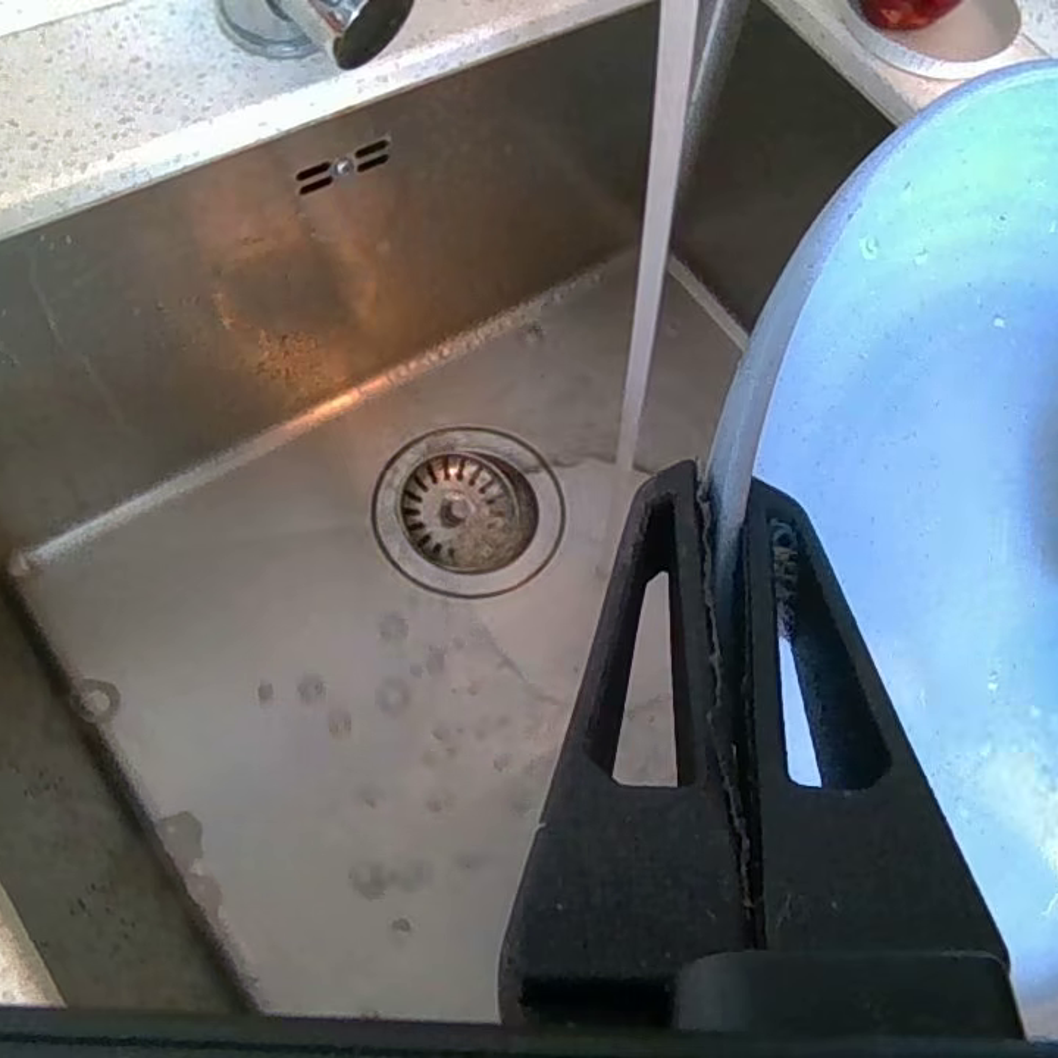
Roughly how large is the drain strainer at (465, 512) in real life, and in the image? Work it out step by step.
Real span ~ 12.1 cm
Opposite edges: (372, 512), (563, 512)
Apparent span = 563 - 372 = 191 px
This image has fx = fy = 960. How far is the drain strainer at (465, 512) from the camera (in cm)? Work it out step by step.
Depth = focal length * real span / apparent span = 960 * 12.1 / 191 = 60.8 cm
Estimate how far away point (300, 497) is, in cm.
60.3
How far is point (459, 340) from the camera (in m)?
0.657
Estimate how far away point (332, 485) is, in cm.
61.0
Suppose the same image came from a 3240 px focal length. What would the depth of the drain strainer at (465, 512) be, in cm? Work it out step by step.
Depth = focal length * real span / apparent span = 3240 * 12.1 / 191 = 205.3 cm
